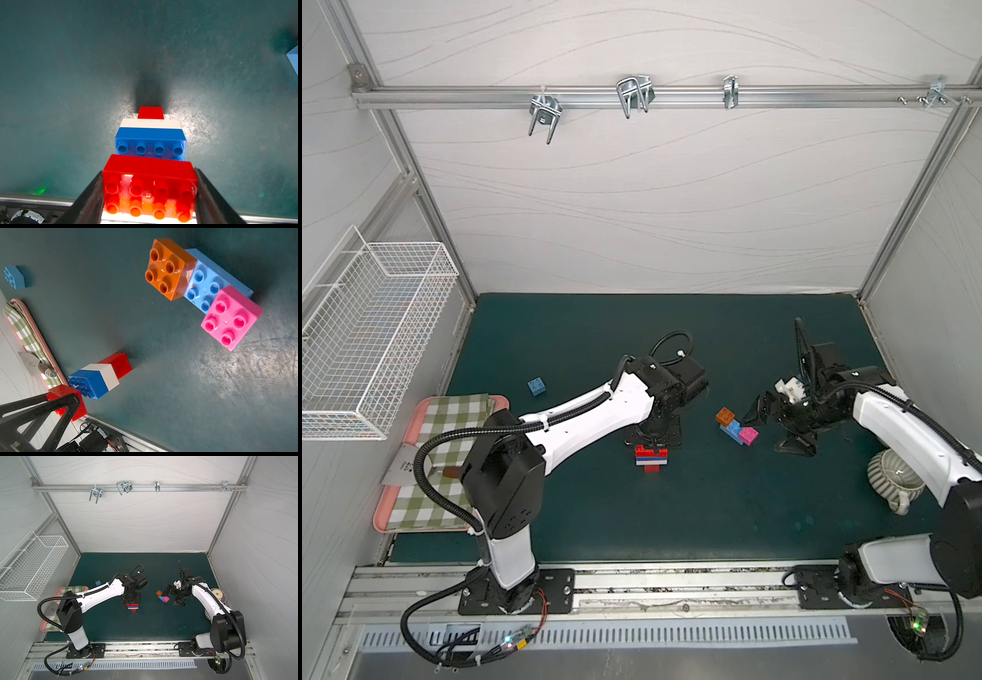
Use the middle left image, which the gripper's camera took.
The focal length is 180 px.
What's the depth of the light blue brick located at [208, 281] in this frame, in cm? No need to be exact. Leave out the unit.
15
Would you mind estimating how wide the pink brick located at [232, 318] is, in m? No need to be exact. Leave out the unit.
0.03
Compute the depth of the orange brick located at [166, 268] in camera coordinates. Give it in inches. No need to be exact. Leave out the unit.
5
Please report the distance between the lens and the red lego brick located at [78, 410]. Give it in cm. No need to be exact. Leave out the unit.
24
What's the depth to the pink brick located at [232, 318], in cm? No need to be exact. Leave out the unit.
13
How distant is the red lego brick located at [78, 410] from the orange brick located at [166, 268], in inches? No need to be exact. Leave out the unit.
8
